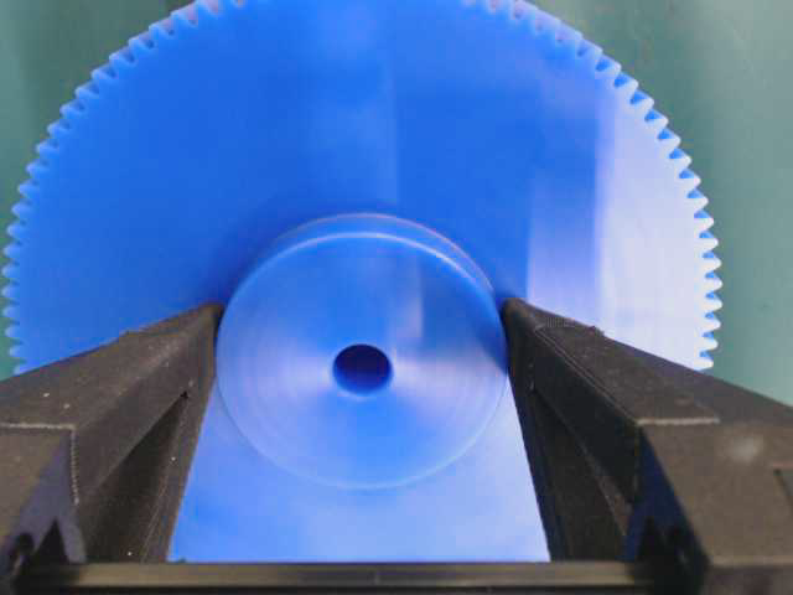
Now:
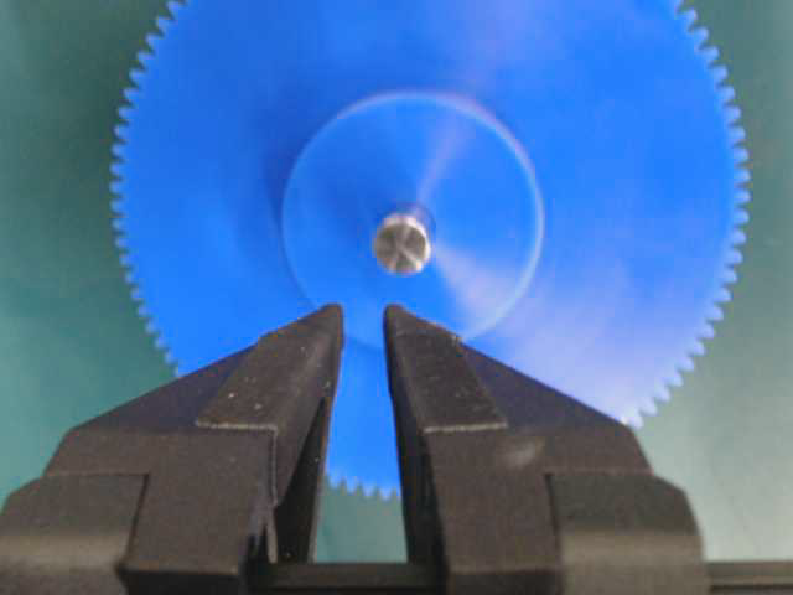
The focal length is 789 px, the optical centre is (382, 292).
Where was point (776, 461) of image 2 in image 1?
moved
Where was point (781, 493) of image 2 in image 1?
moved
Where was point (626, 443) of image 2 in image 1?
on the gripper
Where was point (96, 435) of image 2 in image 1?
on the gripper
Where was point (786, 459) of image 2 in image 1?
moved
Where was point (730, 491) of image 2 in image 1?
moved
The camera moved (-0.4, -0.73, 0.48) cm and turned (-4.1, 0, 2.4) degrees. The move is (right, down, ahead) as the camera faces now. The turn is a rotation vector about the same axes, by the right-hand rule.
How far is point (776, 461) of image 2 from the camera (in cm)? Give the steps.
In image 1: it moved, so can't triangulate
Depth by eye: about 9.0 cm
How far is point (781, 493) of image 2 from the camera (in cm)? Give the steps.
In image 1: it moved, so can't triangulate
Depth by eye: about 8.9 cm
